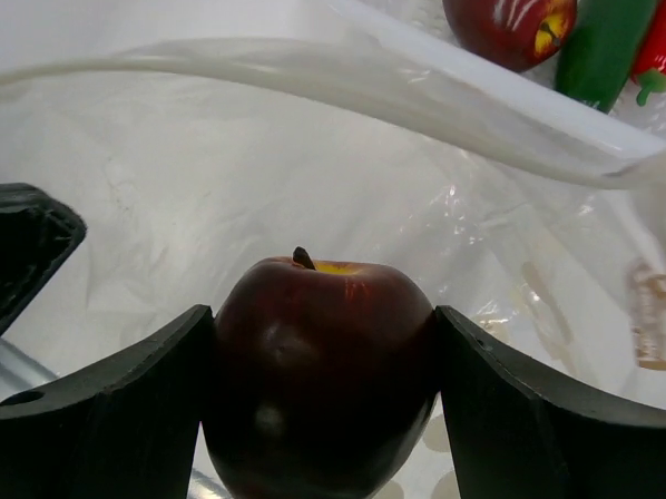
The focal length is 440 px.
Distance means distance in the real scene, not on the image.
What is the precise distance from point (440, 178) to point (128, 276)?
0.817 ft

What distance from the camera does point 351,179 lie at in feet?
1.083

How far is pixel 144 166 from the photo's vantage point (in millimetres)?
347

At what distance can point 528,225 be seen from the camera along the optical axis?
1.029 ft

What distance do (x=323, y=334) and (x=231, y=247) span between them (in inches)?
9.32

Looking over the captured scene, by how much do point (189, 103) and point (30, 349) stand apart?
0.753ft

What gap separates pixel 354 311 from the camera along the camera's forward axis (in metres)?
0.113

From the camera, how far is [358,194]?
0.328 meters

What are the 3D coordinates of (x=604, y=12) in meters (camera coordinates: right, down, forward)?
(0.176, -0.154, 0.281)

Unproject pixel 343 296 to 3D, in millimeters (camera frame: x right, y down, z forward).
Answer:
(3, 13, 116)

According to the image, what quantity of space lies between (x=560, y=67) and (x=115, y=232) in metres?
0.347

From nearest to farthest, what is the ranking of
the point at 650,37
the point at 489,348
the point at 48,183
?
the point at 489,348, the point at 650,37, the point at 48,183

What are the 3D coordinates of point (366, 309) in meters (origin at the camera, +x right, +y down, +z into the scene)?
(0.009, 0.016, 0.115)

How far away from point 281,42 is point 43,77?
0.203 metres

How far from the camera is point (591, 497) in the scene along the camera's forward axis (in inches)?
2.41

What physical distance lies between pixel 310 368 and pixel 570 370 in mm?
263

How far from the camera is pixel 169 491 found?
102 millimetres

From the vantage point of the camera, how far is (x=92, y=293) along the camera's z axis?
0.337 m

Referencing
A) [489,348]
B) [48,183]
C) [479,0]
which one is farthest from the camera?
[48,183]

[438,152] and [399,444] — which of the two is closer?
[399,444]

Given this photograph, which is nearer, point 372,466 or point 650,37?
point 372,466

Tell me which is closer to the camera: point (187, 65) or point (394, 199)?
point (394, 199)

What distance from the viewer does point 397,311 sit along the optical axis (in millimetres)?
120
